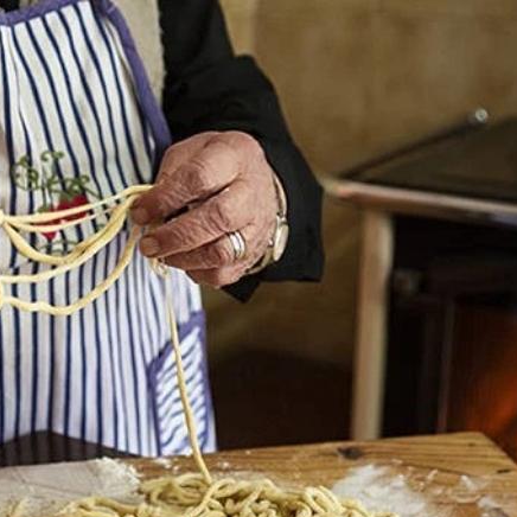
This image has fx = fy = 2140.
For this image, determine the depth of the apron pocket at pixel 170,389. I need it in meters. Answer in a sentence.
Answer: I'd say 1.72 m.
